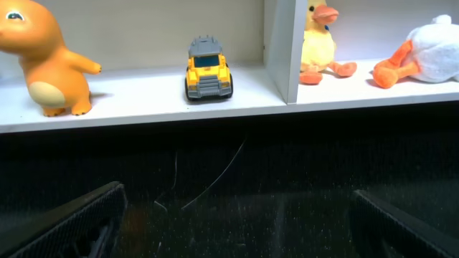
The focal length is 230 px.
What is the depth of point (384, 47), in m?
0.42
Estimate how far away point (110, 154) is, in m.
0.39
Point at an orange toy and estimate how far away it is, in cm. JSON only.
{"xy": [54, 67], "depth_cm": 28.2}
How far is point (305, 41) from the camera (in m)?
0.34
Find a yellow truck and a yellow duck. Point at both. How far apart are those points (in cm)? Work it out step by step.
Yellow truck: pixel (209, 78), depth ≈ 29.9 cm
Yellow duck: pixel (319, 46), depth ≈ 33.6 cm
Gap in the image plane ≈ 16.6 cm
Depth gap = 33.6 − 29.9 = 3.7 cm
Distance = √(gap in the image plane² + depth gap²) = √(16.6² + 3.7²) = 17.0 cm
